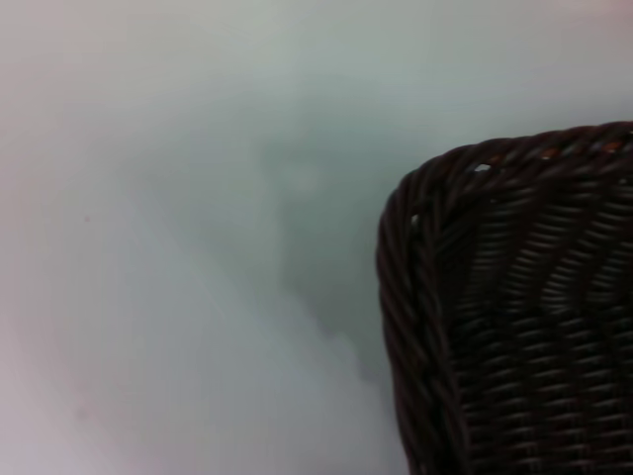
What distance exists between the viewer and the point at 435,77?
0.326 metres

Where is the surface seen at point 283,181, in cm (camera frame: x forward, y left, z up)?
(30.6, 1.4, 3.0)

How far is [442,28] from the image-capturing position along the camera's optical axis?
33.3 centimetres

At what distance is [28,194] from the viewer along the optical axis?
300 millimetres

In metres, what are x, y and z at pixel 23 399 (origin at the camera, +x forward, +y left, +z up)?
(0.274, 0.129, -0.072)

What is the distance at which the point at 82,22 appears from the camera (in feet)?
1.064

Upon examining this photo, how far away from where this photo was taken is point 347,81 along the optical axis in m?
0.322

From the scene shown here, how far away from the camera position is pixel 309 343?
287 millimetres

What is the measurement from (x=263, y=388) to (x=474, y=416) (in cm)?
9.9

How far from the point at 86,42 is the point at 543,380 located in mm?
288

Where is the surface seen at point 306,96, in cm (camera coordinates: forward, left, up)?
(31.8, 0.2, 7.6)

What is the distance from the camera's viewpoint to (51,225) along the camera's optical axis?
29.6 centimetres

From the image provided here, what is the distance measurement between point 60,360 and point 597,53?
1.050 ft

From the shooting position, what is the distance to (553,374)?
28.9 centimetres

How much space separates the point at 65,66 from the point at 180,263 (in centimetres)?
12.4

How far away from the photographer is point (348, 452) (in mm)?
275

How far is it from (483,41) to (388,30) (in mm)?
52

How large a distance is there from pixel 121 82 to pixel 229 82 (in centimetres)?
5.6
